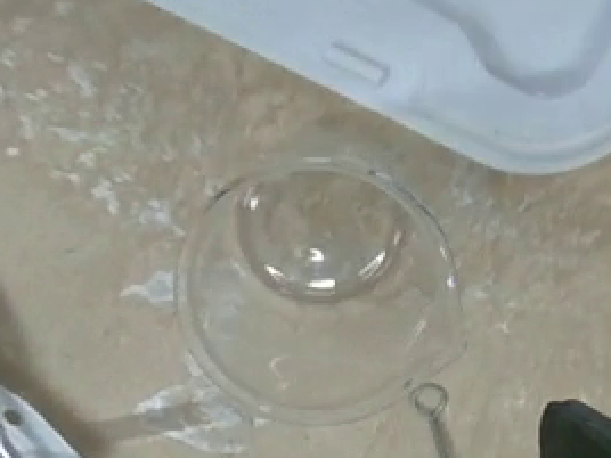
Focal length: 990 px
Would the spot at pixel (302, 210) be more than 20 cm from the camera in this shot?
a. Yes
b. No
a
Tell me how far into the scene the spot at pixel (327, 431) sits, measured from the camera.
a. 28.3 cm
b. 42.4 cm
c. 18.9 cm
a
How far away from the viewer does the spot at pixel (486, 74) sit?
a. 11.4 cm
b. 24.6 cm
b
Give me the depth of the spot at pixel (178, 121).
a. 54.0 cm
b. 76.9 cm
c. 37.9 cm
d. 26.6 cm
d
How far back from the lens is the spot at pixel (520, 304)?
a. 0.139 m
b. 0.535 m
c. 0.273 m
c
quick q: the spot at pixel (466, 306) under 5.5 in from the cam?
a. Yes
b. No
b
